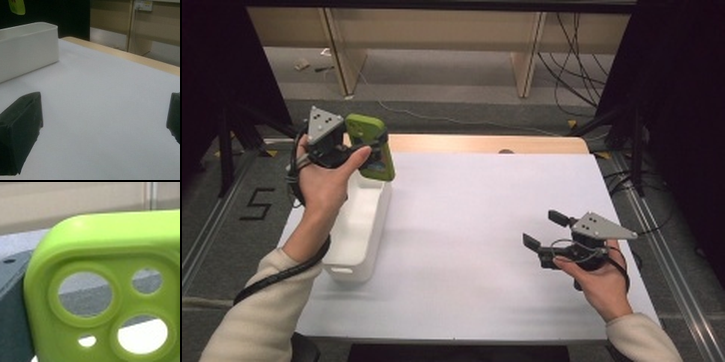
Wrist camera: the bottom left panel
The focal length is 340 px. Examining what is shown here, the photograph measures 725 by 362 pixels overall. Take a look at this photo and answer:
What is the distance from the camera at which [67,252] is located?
0.075 meters

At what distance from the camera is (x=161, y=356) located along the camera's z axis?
84mm

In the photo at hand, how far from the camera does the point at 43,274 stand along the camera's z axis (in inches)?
3.12

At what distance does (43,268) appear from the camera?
78 millimetres

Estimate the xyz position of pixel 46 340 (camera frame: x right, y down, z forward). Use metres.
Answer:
(-0.010, 0.016, 0.087)

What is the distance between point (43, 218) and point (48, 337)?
160.7 cm

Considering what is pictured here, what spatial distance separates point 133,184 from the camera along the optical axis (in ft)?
5.391

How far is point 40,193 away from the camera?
62.49 inches

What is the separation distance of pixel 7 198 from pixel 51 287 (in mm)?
1562

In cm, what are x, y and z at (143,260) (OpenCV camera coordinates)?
(1.2, -0.3, 7.5)

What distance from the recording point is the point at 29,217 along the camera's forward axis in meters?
1.640

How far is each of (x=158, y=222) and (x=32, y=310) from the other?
0.119 ft

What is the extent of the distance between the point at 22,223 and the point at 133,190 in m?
0.549

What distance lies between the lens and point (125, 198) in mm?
1679

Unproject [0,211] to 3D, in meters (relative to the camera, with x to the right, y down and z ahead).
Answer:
(-0.389, -0.274, 1.592)

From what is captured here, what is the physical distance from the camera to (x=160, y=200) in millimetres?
1697

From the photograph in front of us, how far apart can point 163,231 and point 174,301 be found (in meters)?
0.016
